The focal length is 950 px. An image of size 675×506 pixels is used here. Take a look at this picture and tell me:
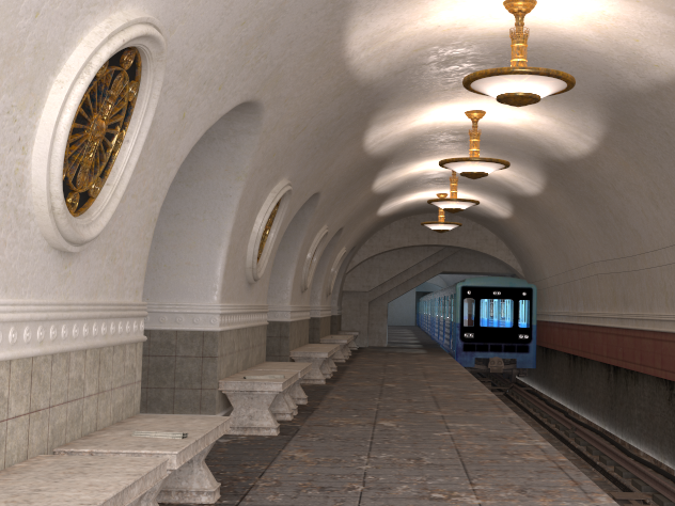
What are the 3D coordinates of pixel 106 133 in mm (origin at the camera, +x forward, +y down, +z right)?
(5282, -653, -1259)

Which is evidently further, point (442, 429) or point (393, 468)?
point (442, 429)

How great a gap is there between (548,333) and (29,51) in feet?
70.2

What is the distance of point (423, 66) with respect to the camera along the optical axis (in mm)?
10274

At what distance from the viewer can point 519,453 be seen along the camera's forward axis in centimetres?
815

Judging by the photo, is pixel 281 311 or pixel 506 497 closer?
pixel 506 497

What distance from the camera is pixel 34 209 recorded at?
171 inches

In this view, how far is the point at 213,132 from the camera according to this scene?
8.40 m

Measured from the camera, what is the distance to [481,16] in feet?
28.8

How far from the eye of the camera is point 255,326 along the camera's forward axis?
11.3 metres

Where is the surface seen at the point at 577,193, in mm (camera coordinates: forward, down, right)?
(15873, -1010, 4086)

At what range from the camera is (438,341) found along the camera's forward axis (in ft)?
115

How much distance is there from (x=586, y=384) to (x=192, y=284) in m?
12.5

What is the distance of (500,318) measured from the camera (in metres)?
24.9

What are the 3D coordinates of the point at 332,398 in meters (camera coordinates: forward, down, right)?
(12.73, 1.94, -0.06)

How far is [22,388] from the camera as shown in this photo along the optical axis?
438 centimetres

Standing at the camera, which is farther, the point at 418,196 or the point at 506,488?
the point at 418,196

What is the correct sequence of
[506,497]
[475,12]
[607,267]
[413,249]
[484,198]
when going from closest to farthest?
1. [506,497]
2. [475,12]
3. [607,267]
4. [484,198]
5. [413,249]

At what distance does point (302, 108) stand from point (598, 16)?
2881 mm

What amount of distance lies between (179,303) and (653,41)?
505 cm

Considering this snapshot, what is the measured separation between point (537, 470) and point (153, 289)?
399cm

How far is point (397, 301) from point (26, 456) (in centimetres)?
6114

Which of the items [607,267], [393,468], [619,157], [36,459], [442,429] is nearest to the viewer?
[36,459]
